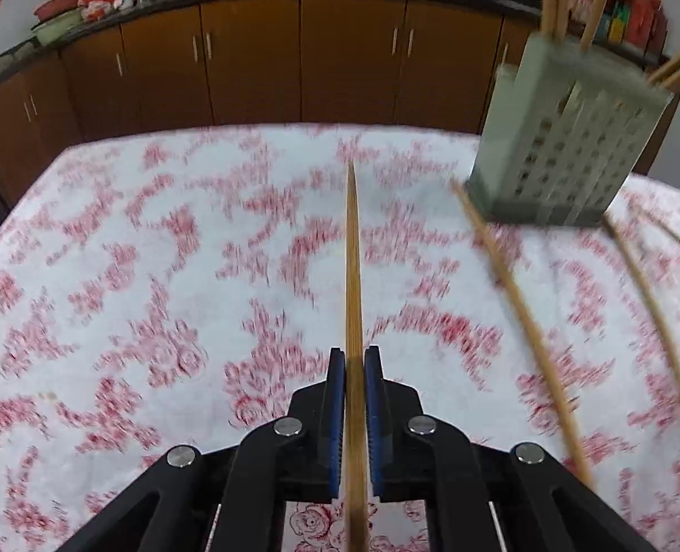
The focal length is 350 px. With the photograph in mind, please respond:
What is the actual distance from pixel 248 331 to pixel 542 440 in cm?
16.5

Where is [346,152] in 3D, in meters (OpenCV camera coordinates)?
(0.005, -0.109, 0.294)

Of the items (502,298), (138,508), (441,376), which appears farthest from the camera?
(502,298)

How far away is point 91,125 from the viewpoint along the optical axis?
4.121 feet

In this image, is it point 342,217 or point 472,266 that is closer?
point 472,266

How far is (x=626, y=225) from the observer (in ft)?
0.853

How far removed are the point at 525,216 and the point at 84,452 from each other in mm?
330

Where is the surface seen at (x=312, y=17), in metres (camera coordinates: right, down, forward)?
(-0.109, -0.932, 0.999)

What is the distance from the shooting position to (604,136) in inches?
6.99

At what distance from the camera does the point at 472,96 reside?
1.220 metres

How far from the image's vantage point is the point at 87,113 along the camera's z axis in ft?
3.948

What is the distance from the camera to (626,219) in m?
0.267

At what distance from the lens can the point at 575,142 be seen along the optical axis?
0.184 metres

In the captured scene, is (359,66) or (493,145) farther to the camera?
(359,66)

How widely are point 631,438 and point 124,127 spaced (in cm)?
183.8

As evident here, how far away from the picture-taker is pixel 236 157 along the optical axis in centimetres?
28.6

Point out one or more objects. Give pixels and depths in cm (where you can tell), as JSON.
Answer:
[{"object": "floral tablecloth", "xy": [130, 299], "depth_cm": 19.0}, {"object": "bamboo chopstick", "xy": [354, 265]}, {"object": "grey-green perforated utensil holder", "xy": [565, 147], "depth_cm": 18.9}]

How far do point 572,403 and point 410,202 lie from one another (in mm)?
181
